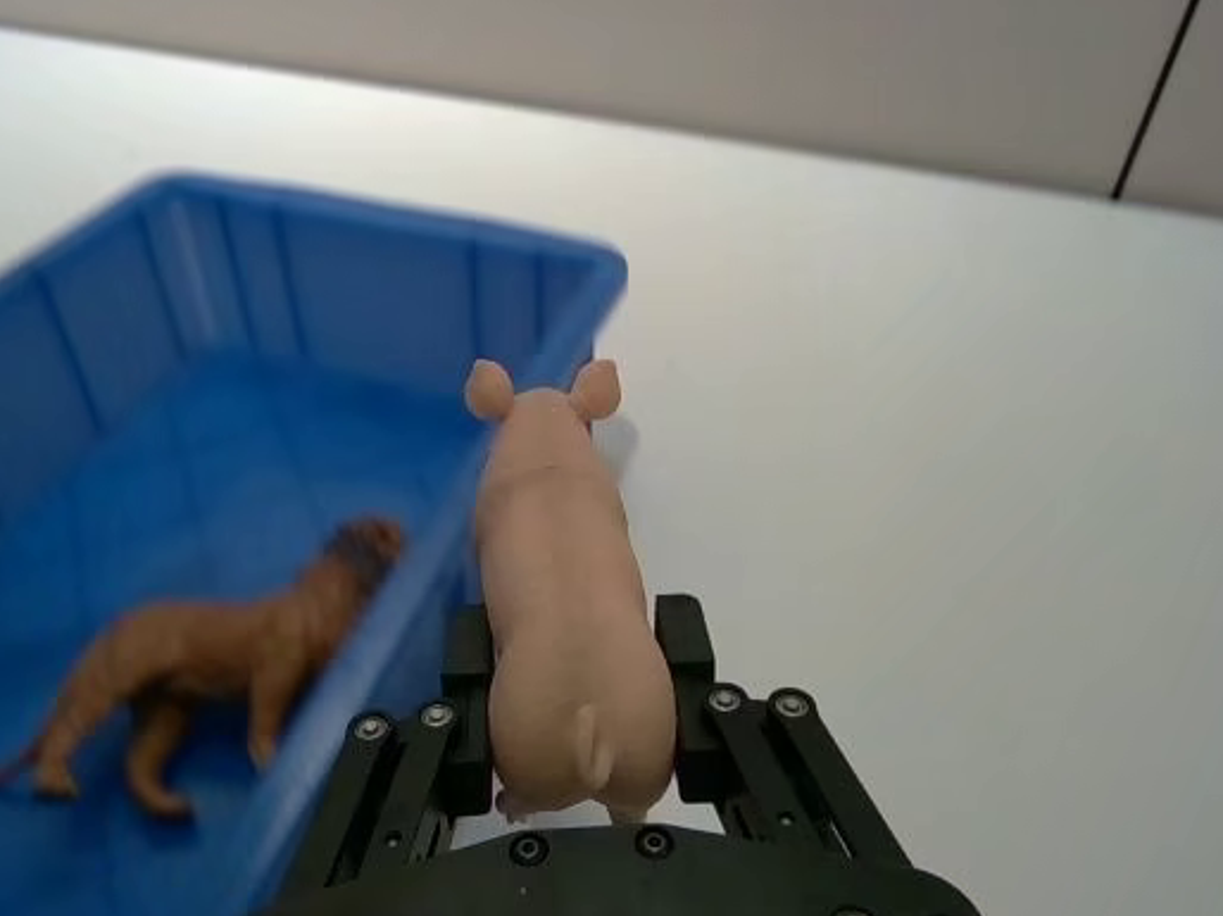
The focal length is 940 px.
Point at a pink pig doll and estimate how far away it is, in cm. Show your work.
Pixel: (557, 584)
Edges: (484, 595), (643, 583)
Size in pixels = sqrt((643 - 484)^2 + (595 - 583)^2) = 159 px
True size: about 2.7 cm
Distance = focal length * true size / size in pixels = 940 * 2.7 / 159 = 16.0 cm
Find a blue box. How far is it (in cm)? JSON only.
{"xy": [79, 381], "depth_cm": 31.2}
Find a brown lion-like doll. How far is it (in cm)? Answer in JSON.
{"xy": [222, 660], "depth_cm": 22.4}
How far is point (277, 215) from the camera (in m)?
0.329
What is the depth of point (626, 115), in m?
0.562
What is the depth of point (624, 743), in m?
0.141
